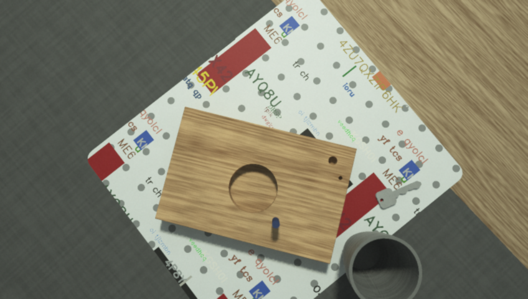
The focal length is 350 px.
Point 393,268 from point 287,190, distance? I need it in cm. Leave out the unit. 12.9
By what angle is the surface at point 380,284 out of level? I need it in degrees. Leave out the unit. 82
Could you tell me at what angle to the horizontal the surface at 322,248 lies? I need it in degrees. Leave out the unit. 0
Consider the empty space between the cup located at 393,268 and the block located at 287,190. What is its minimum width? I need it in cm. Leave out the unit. 1.0
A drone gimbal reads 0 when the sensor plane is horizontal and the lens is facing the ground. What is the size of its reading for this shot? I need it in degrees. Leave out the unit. 4
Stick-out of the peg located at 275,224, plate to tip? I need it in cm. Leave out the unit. 2.6
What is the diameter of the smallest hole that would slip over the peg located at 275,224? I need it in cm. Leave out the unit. 0.7
